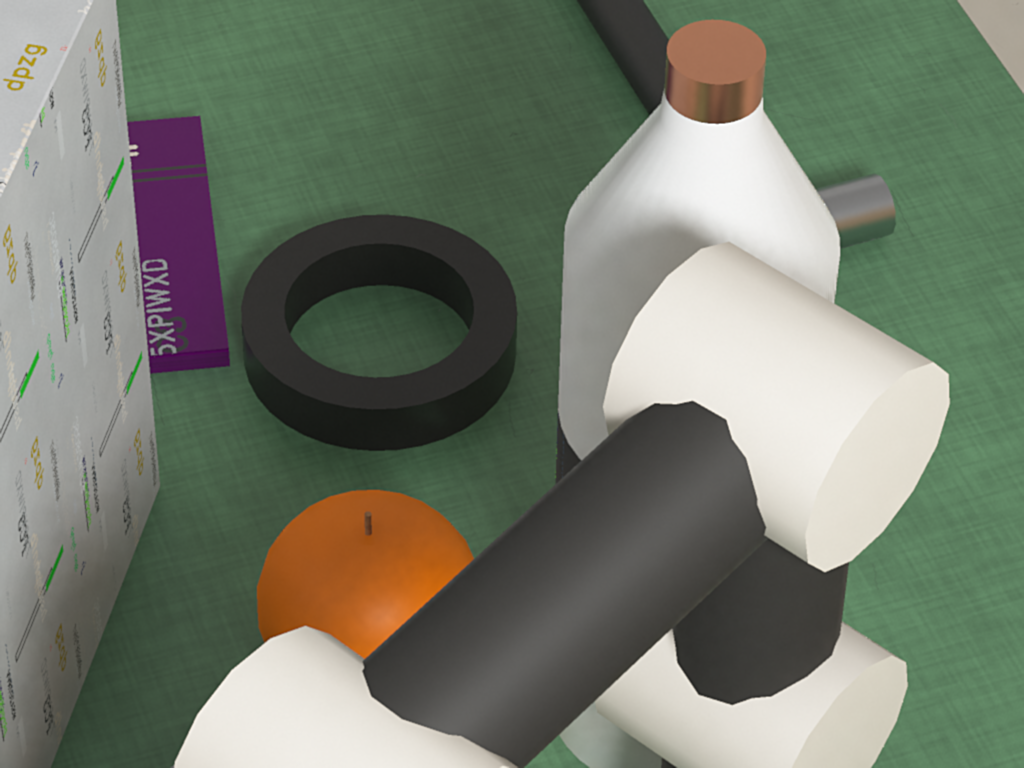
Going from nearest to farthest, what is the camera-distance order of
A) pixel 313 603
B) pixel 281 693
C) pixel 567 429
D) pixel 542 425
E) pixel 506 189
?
1. pixel 281 693
2. pixel 567 429
3. pixel 313 603
4. pixel 542 425
5. pixel 506 189

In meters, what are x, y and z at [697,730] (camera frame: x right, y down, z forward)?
(0.057, 0.107, 1.028)

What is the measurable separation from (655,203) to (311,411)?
314mm

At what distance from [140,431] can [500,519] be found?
0.144 metres

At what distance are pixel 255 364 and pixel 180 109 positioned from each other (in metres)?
0.179

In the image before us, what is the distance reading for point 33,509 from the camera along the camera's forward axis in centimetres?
112.6

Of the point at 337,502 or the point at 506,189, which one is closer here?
the point at 337,502

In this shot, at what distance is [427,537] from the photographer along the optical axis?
1189mm

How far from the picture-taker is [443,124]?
1449 millimetres

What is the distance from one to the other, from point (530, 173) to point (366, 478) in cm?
18.9

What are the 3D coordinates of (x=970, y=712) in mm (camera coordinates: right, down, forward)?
(169, 121, 1229)

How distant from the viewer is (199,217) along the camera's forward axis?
1392mm

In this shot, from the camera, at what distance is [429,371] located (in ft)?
4.305

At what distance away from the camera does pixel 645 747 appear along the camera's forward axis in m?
1.184

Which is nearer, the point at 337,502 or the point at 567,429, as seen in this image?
the point at 567,429

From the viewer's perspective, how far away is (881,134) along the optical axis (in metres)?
1.449

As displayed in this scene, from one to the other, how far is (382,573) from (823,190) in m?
0.311

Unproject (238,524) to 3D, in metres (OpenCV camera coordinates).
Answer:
(-0.105, 0.054, 1.287)

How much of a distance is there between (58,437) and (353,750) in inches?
11.30

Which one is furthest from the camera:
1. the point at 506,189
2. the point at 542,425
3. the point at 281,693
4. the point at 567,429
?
the point at 506,189

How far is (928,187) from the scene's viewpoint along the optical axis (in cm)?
142.6

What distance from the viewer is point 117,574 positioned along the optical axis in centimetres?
125.5

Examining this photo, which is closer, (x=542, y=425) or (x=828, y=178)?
(x=542, y=425)
